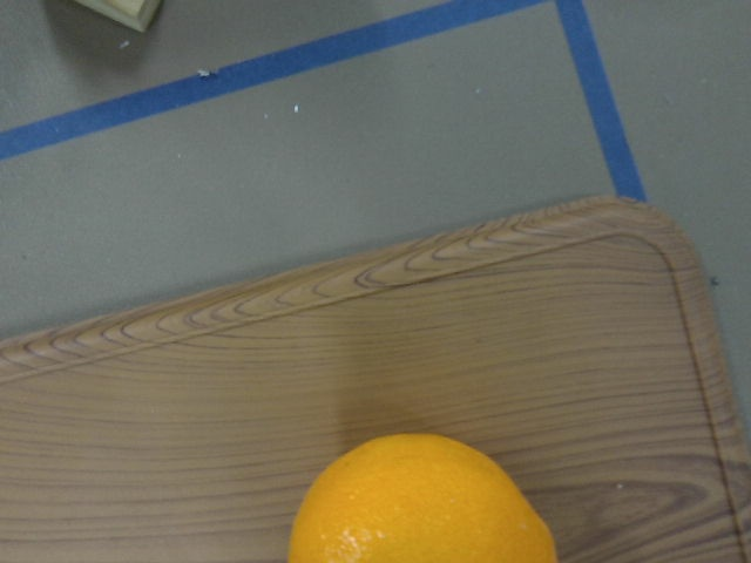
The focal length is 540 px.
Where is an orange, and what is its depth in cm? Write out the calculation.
Position in the image: (411, 497)
Endpoints: (305, 498), (523, 498)
Apparent size = 523 - 305 = 218 px
Real size ≈ 5.9 cm
Distance from the camera = focal length · real size / apparent size = 540 · 5.9 / 218 = 14.6 cm
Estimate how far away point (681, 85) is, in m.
0.199
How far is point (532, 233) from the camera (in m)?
0.187
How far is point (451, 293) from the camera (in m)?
0.185
